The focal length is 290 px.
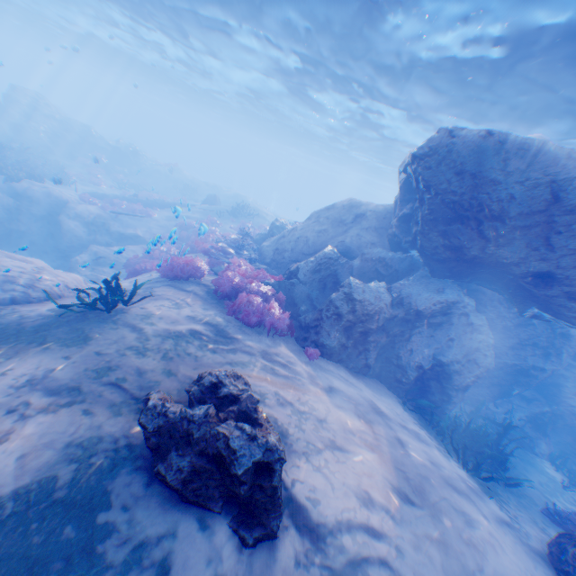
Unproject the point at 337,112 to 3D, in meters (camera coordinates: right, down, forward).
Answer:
(4.15, -14.61, 23.91)

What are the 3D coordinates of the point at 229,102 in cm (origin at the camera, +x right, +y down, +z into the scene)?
(-722, -2313, 3584)

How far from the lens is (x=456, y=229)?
791cm

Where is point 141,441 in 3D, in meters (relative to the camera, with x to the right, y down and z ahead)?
(-1.88, 1.97, 3.70)

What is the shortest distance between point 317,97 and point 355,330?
21.3 m

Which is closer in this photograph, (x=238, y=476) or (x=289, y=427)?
(x=238, y=476)

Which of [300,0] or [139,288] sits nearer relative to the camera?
[139,288]

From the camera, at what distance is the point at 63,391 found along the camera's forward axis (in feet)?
13.7

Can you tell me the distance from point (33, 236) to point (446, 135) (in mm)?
22082

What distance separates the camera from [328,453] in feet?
15.1

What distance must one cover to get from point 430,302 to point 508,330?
3.71 metres

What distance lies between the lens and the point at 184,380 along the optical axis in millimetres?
4867

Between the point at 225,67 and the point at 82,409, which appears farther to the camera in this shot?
the point at 225,67

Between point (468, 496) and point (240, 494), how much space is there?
4.88 metres

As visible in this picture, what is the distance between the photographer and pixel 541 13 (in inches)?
331

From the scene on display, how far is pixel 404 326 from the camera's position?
29.9 ft

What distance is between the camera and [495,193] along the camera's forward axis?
271 inches

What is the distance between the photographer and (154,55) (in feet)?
92.4

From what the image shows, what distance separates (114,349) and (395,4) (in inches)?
551

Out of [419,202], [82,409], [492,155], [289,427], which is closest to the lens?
[82,409]

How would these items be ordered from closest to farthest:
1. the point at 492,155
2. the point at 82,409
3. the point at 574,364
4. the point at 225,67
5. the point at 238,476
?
the point at 238,476
the point at 82,409
the point at 492,155
the point at 574,364
the point at 225,67

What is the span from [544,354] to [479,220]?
6425 mm

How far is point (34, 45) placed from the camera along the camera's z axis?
167 feet
